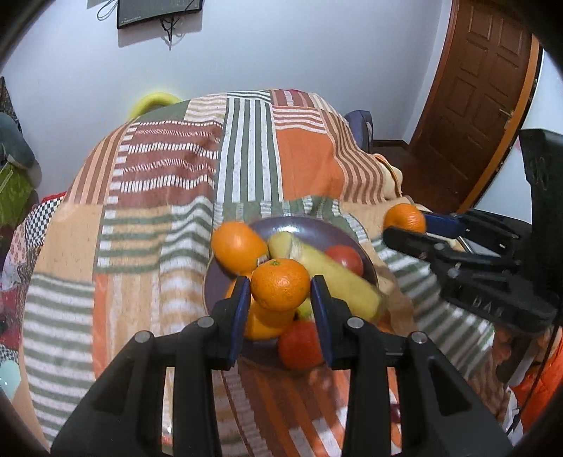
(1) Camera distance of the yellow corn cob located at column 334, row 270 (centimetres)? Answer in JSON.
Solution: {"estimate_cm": 18.1}
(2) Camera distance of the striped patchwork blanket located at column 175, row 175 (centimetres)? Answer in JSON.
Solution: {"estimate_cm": 28.9}
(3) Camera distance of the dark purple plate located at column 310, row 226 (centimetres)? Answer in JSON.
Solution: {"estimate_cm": 27.8}
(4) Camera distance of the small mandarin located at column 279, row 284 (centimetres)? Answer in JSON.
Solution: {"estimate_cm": 11.1}
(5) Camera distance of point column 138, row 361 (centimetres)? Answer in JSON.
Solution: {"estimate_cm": 5.1}
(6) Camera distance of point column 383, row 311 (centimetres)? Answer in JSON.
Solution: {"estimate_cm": 17.7}
